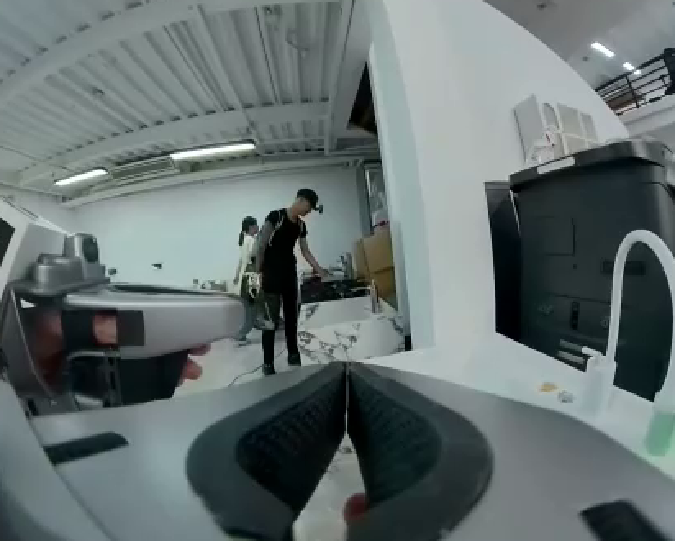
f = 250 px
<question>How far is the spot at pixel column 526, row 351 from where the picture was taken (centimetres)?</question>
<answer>approx. 56.3 centimetres</answer>
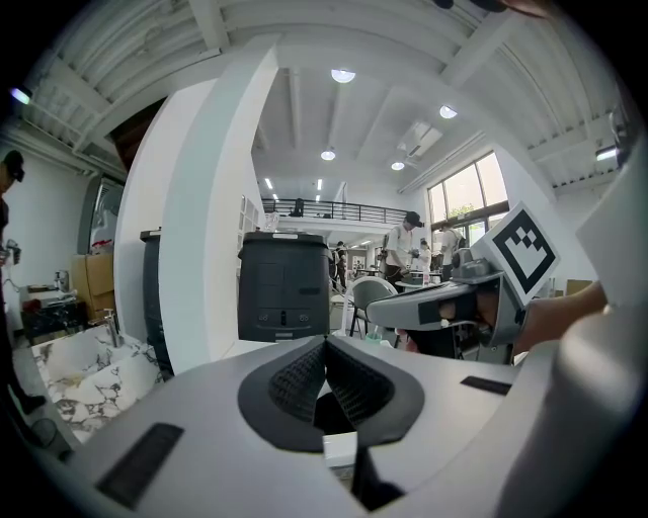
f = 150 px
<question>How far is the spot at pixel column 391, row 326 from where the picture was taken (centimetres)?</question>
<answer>approx. 13.3 centimetres</answer>
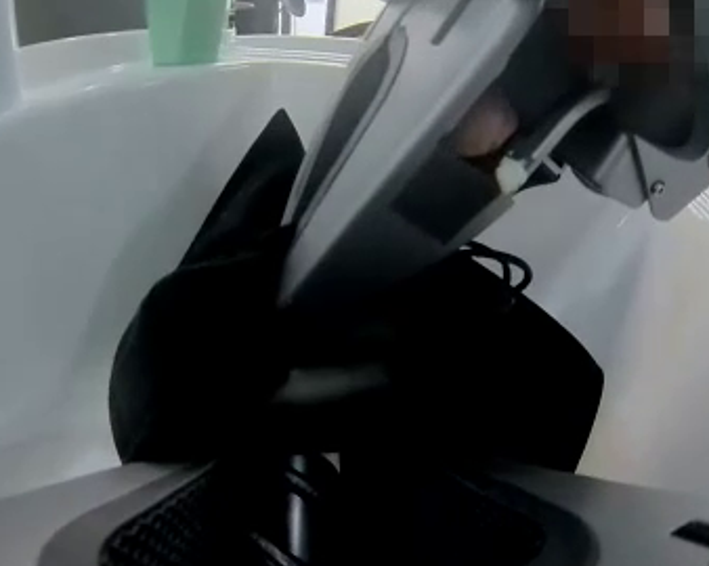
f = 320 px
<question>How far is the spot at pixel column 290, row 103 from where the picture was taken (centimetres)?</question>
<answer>approx. 22.3 centimetres</answer>
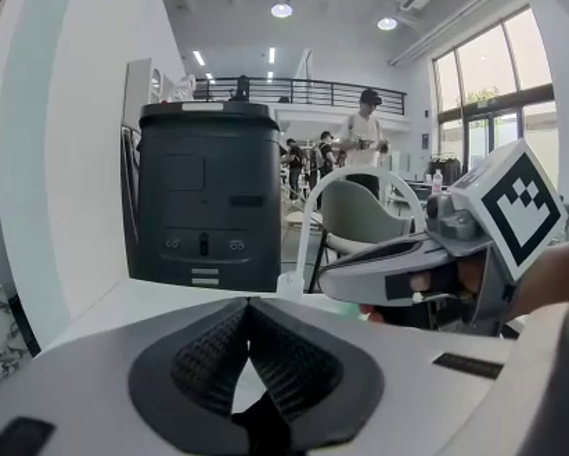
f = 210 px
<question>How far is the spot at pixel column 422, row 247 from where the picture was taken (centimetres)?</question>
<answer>approx. 15.5 centimetres</answer>
